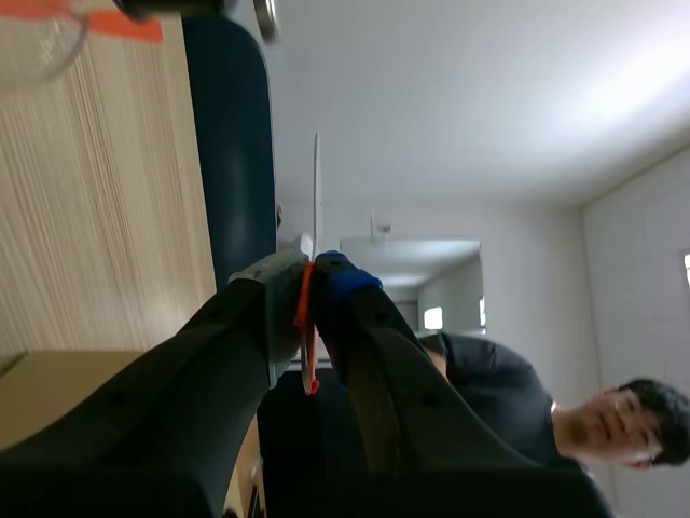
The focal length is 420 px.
The nearer to the camera, of pixel (639, 138) and pixel (122, 72), is pixel (122, 72).
Out of pixel (231, 46) and pixel (318, 101), closest to the camera is pixel (231, 46).
In this photo, of pixel (86, 354) and pixel (190, 108), the more distant one is pixel (190, 108).
In camera coordinates, pixel (136, 168) has a depth of 0.342 m.
